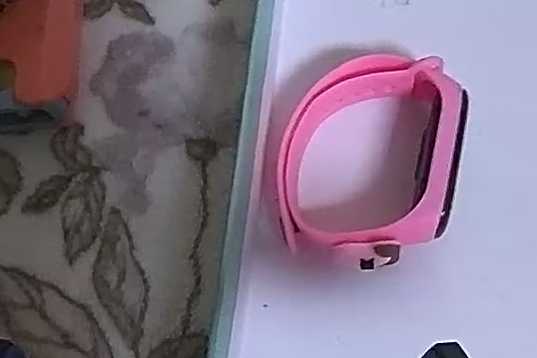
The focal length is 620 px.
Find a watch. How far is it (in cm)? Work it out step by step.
Pixel: (359, 79)
Edge pixels: (280, 143), (456, 172)
Size in the image = √((456 - 280)² + (172 - 143)²) = 178 px
Actual size ≈ 5.0 cm
Depth = focal length · actual size / size in the image = 620 · 5.0 / 178 = 17.4 cm
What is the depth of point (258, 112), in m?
0.162
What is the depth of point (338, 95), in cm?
17.7
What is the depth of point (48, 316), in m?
0.181
